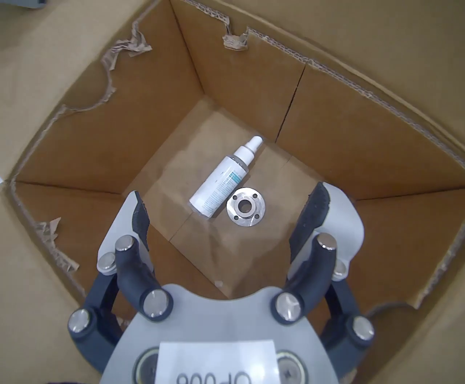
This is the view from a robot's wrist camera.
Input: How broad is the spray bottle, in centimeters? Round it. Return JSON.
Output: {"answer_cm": 4}
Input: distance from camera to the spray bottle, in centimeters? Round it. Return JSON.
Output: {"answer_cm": 23}
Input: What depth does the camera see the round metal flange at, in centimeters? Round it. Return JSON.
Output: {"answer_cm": 26}
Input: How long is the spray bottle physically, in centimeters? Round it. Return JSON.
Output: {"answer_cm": 13}
